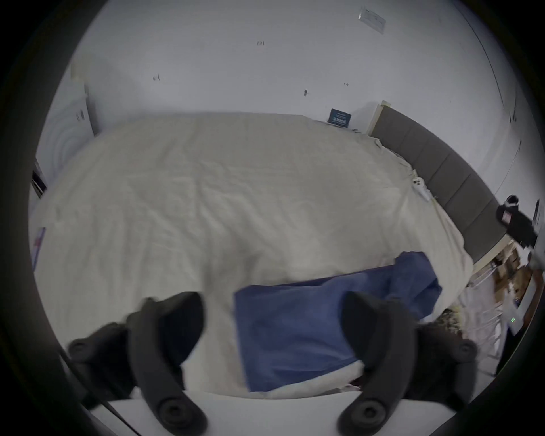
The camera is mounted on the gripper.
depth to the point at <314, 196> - 39.7 centimeters.
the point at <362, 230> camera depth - 35.4 centimeters.
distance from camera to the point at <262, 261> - 26.8 centimeters.
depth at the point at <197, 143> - 47.4 centimeters.
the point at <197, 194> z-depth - 33.2 centimeters.
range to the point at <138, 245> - 22.9 centimeters.
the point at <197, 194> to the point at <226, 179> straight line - 8.0 centimeters.
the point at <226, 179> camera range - 37.7 centimeters.
